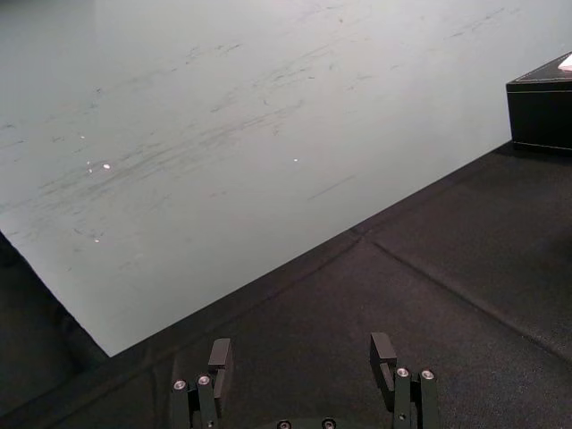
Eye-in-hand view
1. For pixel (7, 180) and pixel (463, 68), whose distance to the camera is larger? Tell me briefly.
Looks like pixel (463, 68).
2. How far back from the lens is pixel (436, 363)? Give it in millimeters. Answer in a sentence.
I'd say 300 millimetres.
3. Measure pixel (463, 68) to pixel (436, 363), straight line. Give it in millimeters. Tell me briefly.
Straight line: 666 millimetres.
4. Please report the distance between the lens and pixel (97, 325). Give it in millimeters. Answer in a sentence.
The camera is 662 millimetres from pixel (97, 325).
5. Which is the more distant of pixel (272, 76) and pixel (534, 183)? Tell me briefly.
Looks like pixel (272, 76).
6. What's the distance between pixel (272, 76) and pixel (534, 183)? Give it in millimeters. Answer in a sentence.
That's roughly 439 millimetres.
